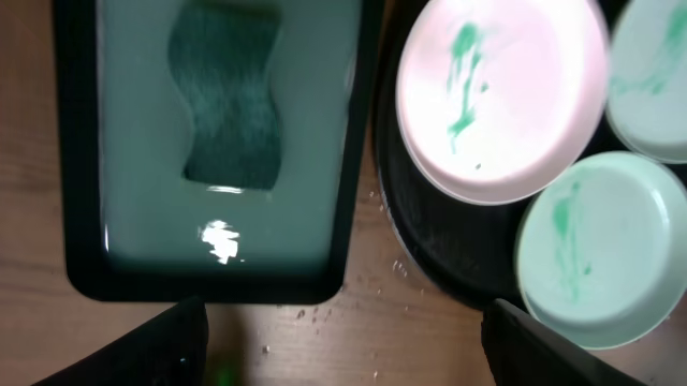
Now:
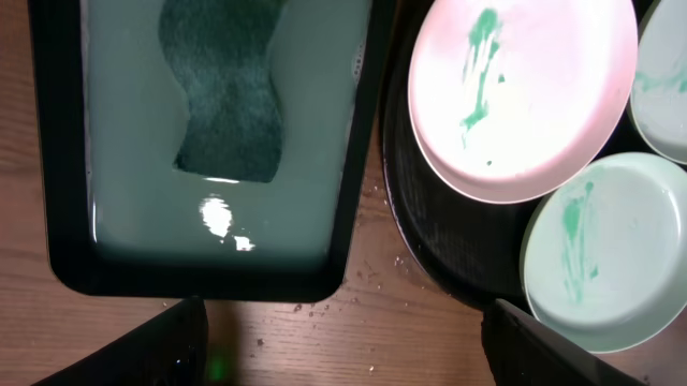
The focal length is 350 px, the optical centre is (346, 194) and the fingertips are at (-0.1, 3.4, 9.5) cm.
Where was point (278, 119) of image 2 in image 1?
[277, 131]
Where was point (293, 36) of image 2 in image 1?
[289, 55]
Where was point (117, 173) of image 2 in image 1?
[128, 186]
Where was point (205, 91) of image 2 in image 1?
[210, 107]
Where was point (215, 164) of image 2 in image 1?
[220, 174]
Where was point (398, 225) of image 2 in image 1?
[395, 229]
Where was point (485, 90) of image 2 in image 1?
[470, 98]
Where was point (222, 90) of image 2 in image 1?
[225, 105]
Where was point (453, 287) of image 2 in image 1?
[451, 289]
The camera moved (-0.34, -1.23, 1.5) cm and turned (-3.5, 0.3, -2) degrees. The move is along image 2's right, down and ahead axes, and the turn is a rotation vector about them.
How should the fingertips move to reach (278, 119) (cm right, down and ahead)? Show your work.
Match in image 1: (277, 131)
Lens distortion: small
Corrected for the turn = (277, 131) rotated by (3.5, -0.3, 2) degrees = (277, 106)
Disparity in y = 106 - 119 = -13 px
Pixels from centre = 106 - 194 = -88 px
Depth = (focal length × move down - pixels from centre × move ahead) / disparity = (350 × (-1.23) - (-88) × 1.5) / (-13) = (-430.5 - (-132)) / (-13) = -298.5 / (-13) = 23.0 cm
Right of the camera = (x - centre x) × depth / focal length = (278 - 346) × 23.0 / 350 = -4.5 cm
Down from the camera = (y - centre y) × depth / focal length = (119 - 194) × 23.0 / 350 = -4.9 cm
From the fingertips = (right, down, depth) - fingertips = (-4.5, -4.9, 23.0) - (-0.1, 3.4, 9.5) = (-4.4, -8.3, 13.5) cm
Would closing now pinch that exact spot? no
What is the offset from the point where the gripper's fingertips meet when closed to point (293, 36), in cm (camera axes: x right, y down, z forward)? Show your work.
Match in image 1: (289, 55)
Lens distortion: small
Corrected for the turn = (289, 55) rotated by (3.5, -0.3, 2) degrees = (291, 27)
Disparity in y = 27 - 36 = -9 px, too small to triangulate
Estimated depth ≈ 23.0 cm
Right of the camera = (x - centre x) × depth / focal length = (293 - 346) × 23.0 / 350 = -3.5 cm
Down from the camera = (y - centre y) × depth / focal length = (36 - 194) × 23.0 / 350 = -10.4 cm
From the fingertips = (right, down, depth) - fingertips = (-3.5, -10.4, 23.0) - (-0.1, 3.4, 9.5) = (-3.4, -13.8, 13.5) cm
Would closing now pinch that exact spot? no
